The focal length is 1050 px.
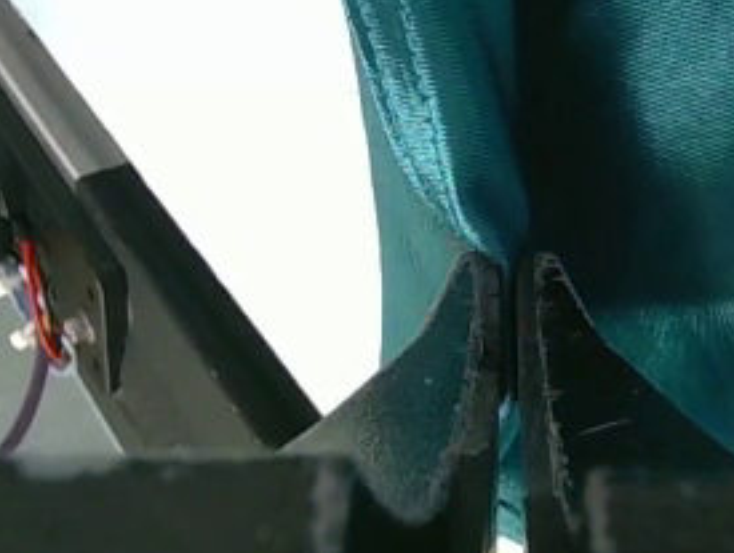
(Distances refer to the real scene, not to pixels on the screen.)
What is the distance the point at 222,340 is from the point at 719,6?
243 millimetres

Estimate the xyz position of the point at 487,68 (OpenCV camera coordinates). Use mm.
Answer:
(16, -29, 141)

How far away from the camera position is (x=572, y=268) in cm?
16.6

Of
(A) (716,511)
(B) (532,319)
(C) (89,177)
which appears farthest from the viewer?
(C) (89,177)

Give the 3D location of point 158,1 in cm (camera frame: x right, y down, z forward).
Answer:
(-5.6, -7.5, 28.7)

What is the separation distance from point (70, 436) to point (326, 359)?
0.950ft

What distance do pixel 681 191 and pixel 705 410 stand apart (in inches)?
1.48

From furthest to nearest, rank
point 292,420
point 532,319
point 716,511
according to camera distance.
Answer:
point 292,420
point 532,319
point 716,511

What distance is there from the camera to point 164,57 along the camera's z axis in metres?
0.297

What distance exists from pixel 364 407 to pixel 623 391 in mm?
23

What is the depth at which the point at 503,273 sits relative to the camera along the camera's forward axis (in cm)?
13.3

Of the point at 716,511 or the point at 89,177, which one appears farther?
the point at 89,177

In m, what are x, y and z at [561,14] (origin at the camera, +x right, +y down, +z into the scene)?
(0.029, -0.039, 0.152)

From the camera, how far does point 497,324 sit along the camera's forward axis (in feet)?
0.380

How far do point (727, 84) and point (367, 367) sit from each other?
0.142 m

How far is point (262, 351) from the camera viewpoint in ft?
1.073

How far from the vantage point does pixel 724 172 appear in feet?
0.447

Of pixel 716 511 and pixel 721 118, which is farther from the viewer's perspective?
pixel 721 118

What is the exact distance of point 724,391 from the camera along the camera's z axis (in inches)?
6.12

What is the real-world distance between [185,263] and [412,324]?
0.509 ft

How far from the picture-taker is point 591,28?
148mm

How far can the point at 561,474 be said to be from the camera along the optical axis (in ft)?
0.244

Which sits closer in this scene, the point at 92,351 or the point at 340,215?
the point at 340,215
